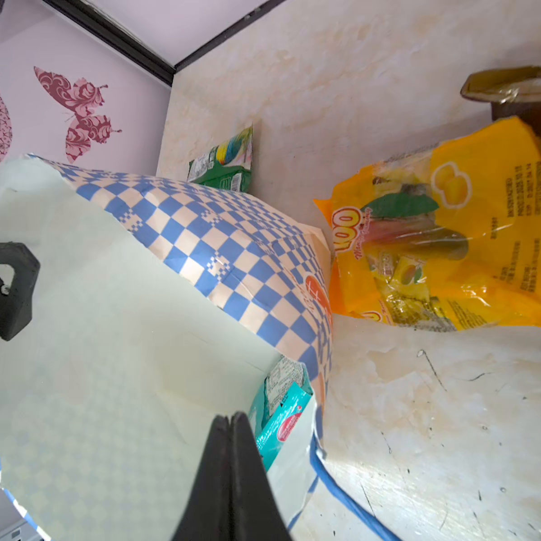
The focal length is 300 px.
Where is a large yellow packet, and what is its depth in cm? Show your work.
Location: (451, 222)
Edge pixels: (433, 148), (461, 329)
Size in the image = √((461 − 433)² + (329 − 148)²) = 183 px
Real size ≈ 13.4 cm
Distance from the camera = focal length × real size ÷ size in the image = 300 × 13.4 ÷ 183 = 22.0 cm
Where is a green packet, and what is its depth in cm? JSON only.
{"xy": [222, 167], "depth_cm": 48.7}
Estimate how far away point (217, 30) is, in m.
0.630
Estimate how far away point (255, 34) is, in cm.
53.4
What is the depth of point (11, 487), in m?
0.224
